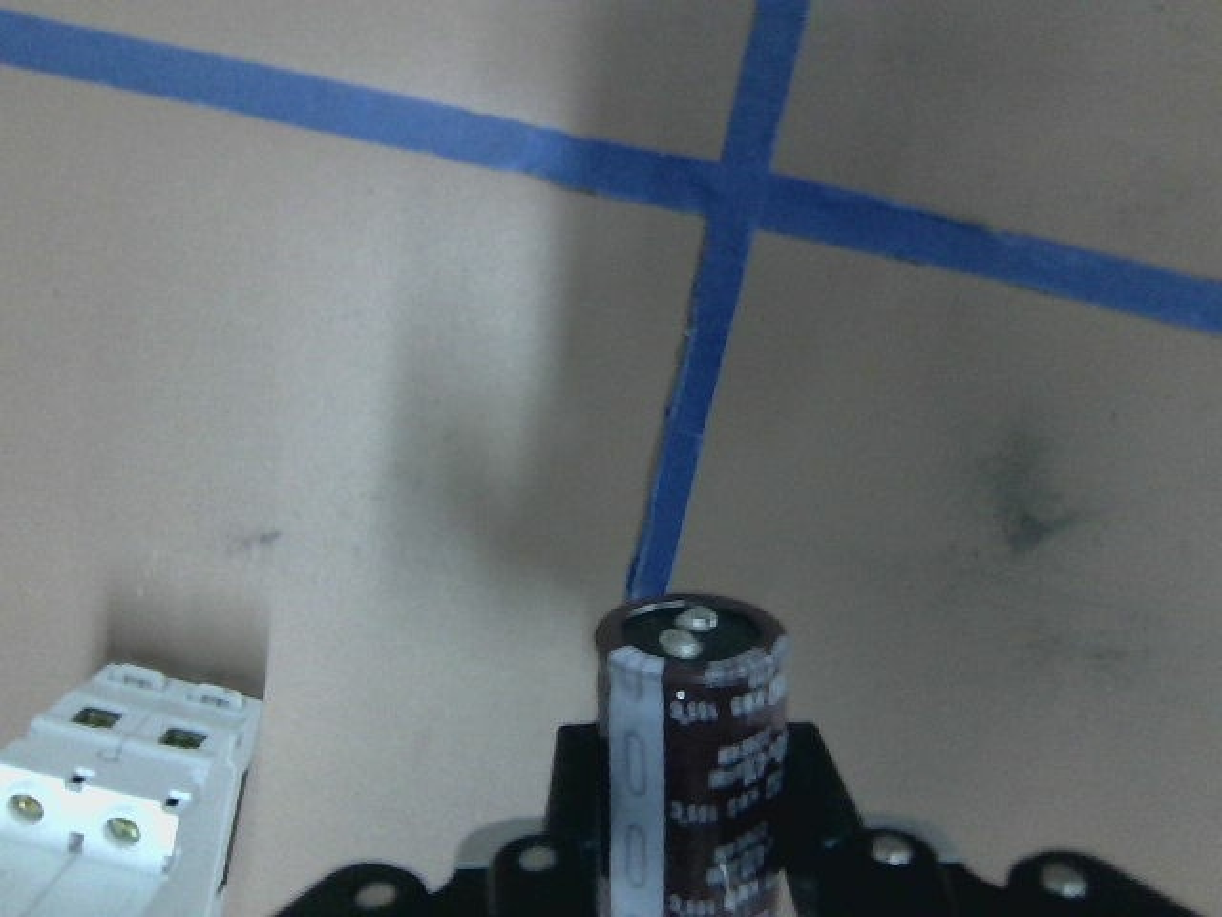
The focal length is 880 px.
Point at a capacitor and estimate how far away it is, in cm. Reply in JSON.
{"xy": [694, 734], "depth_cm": 13.1}
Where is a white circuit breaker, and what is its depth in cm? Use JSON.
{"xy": [121, 784], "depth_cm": 16.8}
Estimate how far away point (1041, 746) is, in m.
0.211
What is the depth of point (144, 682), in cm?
19.6
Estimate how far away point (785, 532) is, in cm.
19.5
